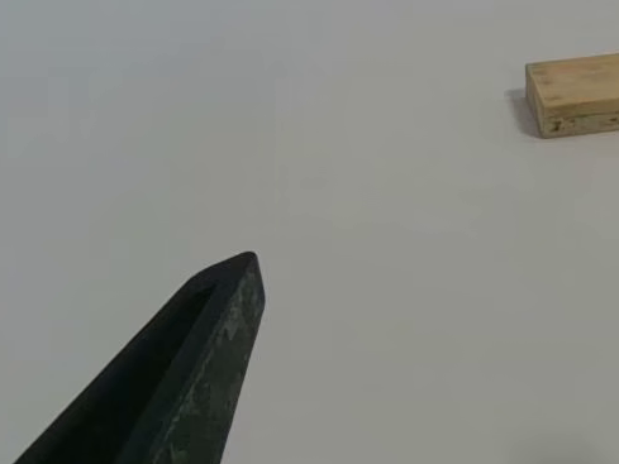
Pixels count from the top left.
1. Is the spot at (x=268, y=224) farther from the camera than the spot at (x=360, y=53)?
no
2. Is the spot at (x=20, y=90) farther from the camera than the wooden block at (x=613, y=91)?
yes
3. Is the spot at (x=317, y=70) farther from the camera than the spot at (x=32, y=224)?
yes
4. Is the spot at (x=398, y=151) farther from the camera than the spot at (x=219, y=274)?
yes
